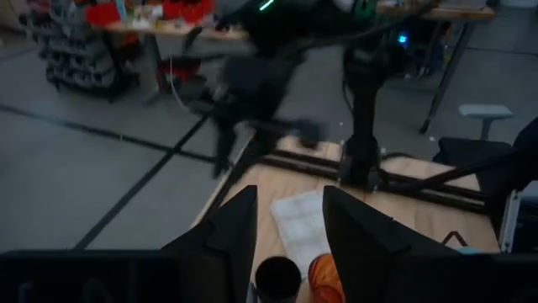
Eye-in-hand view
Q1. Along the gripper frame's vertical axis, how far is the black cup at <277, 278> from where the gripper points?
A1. down 322mm

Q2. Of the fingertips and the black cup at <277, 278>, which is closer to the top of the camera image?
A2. the fingertips

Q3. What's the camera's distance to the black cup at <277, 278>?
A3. roughly 490mm

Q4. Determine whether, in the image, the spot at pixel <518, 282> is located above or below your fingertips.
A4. below

